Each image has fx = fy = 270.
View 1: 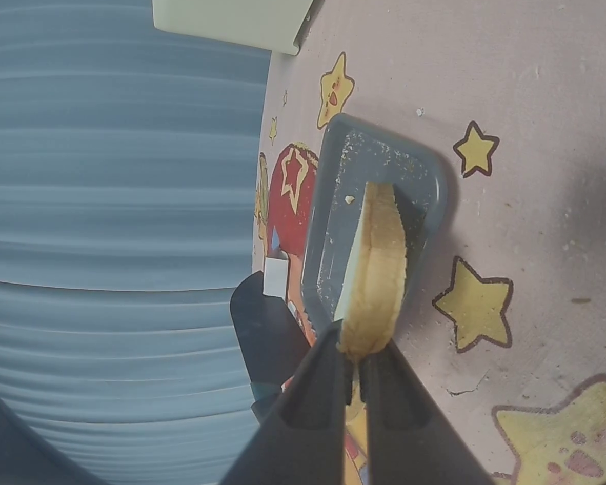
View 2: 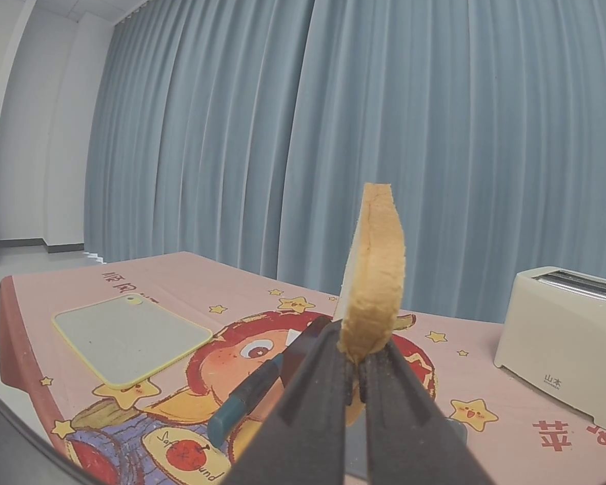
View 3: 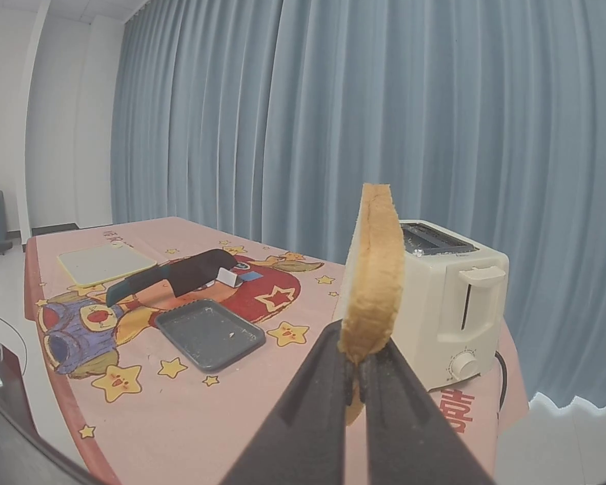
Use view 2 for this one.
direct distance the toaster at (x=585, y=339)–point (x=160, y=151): 227 cm
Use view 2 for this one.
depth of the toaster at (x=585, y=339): 21 cm
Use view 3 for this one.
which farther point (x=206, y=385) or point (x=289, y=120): point (x=289, y=120)
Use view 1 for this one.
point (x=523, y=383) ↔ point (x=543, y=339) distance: 2 cm
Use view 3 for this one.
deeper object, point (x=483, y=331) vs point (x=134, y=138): point (x=134, y=138)
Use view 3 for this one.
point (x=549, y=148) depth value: 63 cm
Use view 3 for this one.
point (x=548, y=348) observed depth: 79 cm
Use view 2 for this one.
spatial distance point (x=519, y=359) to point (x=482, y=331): 15 cm
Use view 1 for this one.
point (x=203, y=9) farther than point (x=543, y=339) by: 13 cm
